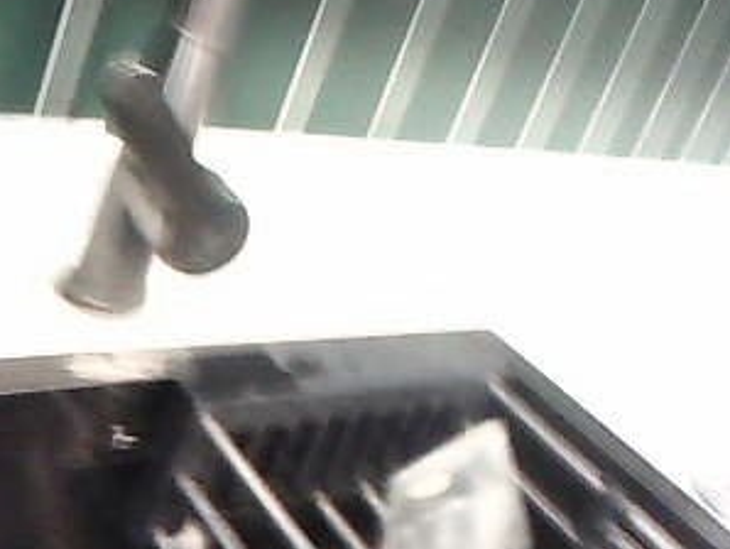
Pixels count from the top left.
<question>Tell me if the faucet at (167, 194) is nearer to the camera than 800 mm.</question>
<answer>yes</answer>
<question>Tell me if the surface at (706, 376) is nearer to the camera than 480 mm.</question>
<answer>no</answer>
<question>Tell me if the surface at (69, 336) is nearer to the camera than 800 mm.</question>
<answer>yes</answer>
